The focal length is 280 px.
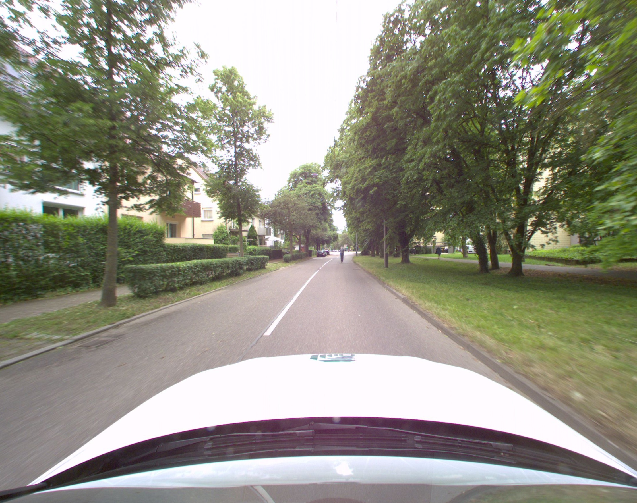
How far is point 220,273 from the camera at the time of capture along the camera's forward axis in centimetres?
1308

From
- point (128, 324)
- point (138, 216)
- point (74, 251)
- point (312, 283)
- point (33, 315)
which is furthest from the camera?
point (138, 216)

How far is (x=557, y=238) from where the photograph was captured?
8.30 m

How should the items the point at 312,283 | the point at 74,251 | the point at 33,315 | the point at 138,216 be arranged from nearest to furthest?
the point at 33,315
the point at 74,251
the point at 312,283
the point at 138,216

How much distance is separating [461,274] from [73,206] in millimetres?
19012

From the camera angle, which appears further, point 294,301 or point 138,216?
point 138,216

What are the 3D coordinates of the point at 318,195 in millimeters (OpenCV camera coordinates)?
(175, -10305, 51336)

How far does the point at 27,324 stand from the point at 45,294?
159 inches

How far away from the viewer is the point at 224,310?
7116 mm

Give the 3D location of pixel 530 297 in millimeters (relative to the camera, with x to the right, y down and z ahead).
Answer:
(5857, 1254, 7382)

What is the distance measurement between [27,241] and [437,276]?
15189 mm

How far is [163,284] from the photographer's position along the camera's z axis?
28.3 feet

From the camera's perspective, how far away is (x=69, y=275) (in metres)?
9.33

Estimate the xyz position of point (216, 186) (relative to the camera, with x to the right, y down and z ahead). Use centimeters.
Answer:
(-557, -355, 1540)

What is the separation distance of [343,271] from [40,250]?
582 inches

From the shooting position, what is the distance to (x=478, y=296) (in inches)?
295

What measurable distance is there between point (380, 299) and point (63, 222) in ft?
34.1

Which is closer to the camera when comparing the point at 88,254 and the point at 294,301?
the point at 294,301

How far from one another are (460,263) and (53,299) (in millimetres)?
24606

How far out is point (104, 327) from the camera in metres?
5.59

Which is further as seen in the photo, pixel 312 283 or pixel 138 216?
pixel 138 216

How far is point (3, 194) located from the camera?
32.9 ft

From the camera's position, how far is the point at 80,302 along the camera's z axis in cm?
791
